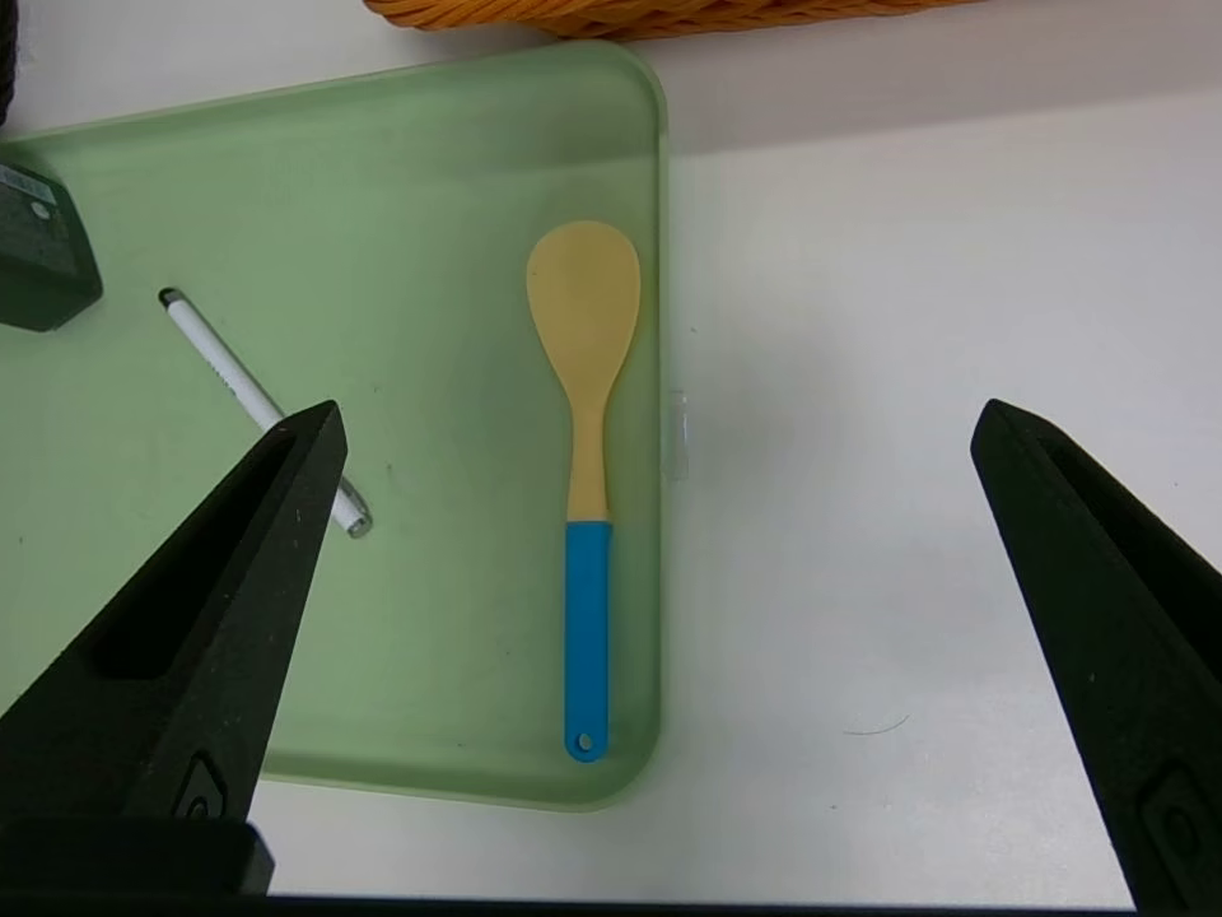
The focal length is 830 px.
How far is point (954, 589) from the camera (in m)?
0.259
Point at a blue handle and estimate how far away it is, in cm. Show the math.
Position in the image: (586, 533)
Opposite edges: (584, 762), (589, 521)
Size in the image = sqrt((589 - 584)**2 + (762 - 521)**2) = 241 px
Real size ~ 7.7 cm
Distance = focal length * real size / size in the image = 830 * 7.7 / 241 = 26.5 cm
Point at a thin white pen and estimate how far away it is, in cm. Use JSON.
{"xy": [354, 520], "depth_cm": 30.7}
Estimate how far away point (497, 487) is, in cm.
30.0
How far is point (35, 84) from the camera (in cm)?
38.5
